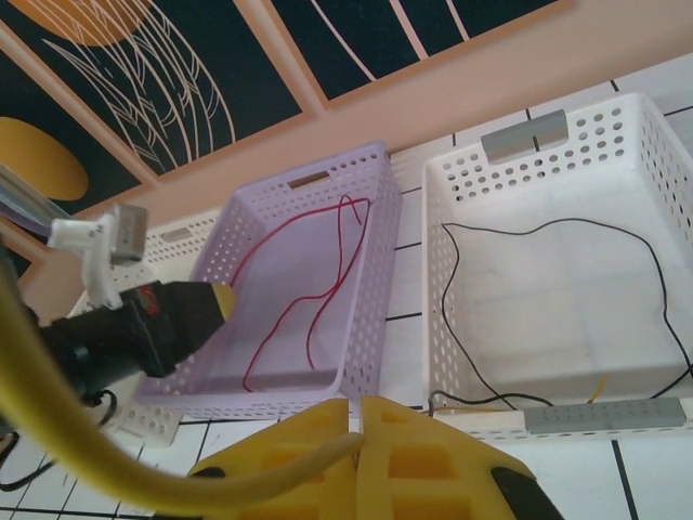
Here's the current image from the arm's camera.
For this image, is the camera closer to the point at [501, 209] or not, when compared with the point at [436, 117]? Answer: yes
From where this photo was taken, how far away is the point at [494, 126]? Roughly is fine. Answer: 58 centimetres
Camera distance of the point at [389, 241]? Roughly is fine. Answer: 50 centimetres
